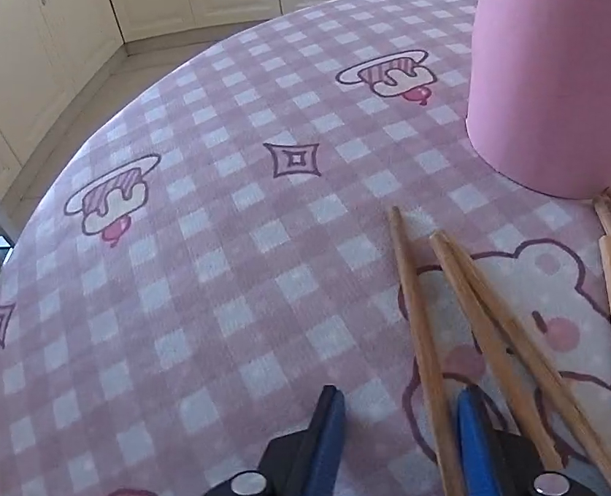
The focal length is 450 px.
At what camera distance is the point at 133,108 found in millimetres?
238

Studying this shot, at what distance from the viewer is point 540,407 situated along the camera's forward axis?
0.370 ft

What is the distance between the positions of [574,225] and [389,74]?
12.1 cm

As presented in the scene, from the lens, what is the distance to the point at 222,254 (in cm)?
16.5

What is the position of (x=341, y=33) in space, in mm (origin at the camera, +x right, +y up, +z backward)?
(16, 128, -249)

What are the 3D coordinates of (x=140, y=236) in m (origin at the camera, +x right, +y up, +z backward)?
(-0.069, 0.006, -0.178)

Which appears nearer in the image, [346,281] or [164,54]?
[346,281]

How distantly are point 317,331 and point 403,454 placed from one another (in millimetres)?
46

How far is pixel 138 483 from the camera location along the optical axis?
0.120m

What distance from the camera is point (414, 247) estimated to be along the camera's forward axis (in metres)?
0.153

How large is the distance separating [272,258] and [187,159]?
74 mm

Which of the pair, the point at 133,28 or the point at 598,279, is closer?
the point at 598,279

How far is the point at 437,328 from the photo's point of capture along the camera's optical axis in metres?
0.134

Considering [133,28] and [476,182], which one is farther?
[133,28]

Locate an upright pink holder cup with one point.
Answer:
(581, 35)

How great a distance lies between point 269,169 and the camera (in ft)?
0.613

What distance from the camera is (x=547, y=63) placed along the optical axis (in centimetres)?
12.0

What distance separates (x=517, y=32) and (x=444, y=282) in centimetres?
8.7
